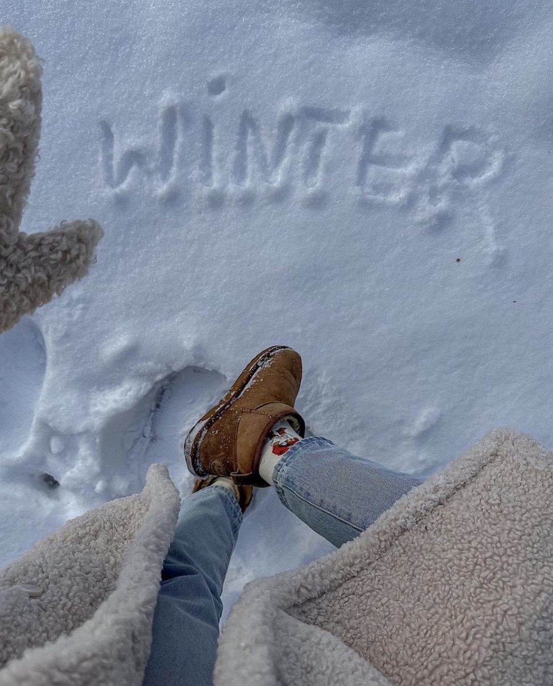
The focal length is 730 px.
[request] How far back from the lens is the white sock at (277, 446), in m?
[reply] It's about 1.187 meters away.
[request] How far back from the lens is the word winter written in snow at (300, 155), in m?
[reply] It's about 1.266 meters away.
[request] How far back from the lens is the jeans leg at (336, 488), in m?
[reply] It's about 1.049 meters away.
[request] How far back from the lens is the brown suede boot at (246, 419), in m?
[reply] It's about 1.238 meters away.
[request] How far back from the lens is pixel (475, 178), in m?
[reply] It's about 1.276 meters away.
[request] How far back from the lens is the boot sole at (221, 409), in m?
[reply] It's about 1.274 meters away.
